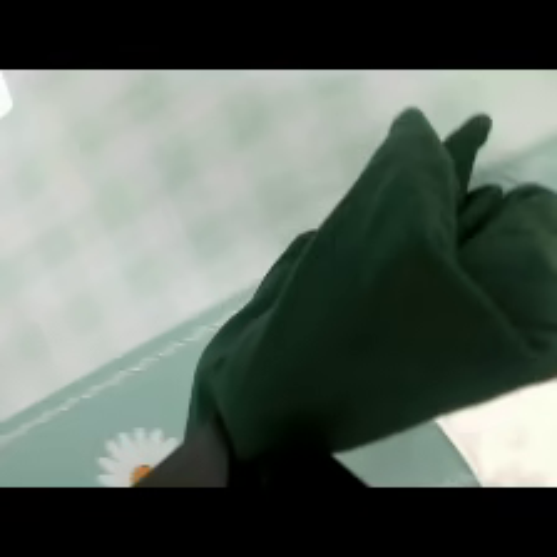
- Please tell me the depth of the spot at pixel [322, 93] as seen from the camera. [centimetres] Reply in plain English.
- Depth: 51.2 cm.
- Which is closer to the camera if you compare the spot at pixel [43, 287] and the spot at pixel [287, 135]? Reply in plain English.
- It looks like the spot at pixel [287, 135] is nearer.
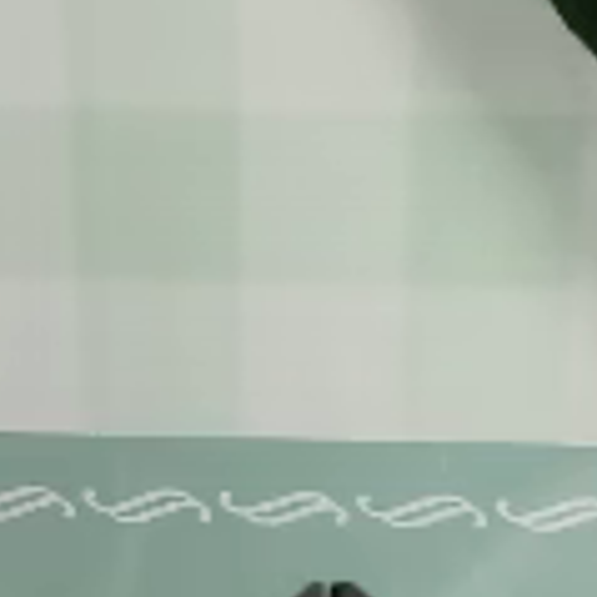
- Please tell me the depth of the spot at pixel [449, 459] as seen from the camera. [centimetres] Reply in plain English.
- Depth: 30.6 cm.
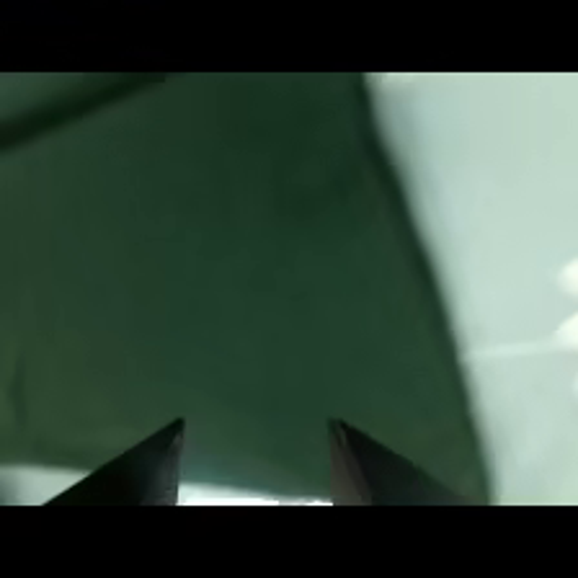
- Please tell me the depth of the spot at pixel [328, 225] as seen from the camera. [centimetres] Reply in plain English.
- Depth: 25.6 cm.
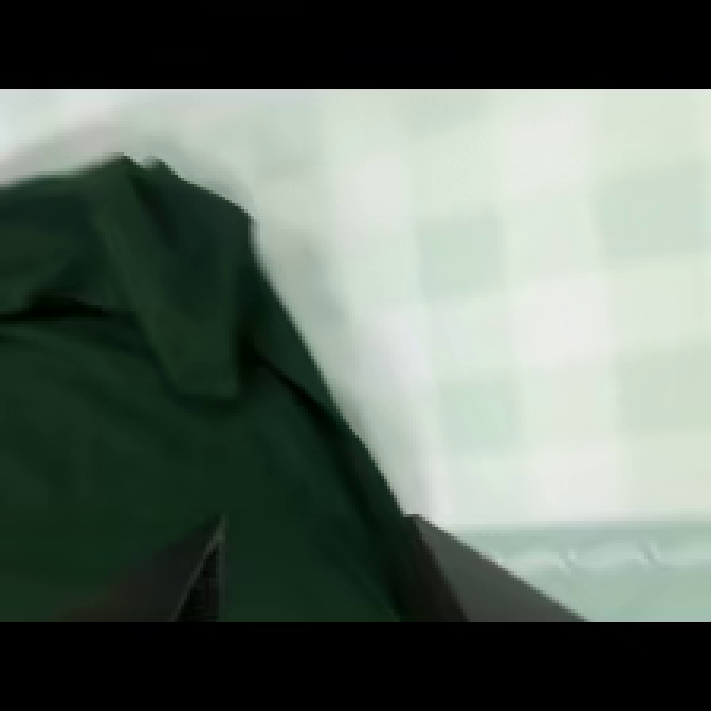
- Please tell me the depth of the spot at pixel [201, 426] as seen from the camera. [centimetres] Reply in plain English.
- Depth: 38.1 cm.
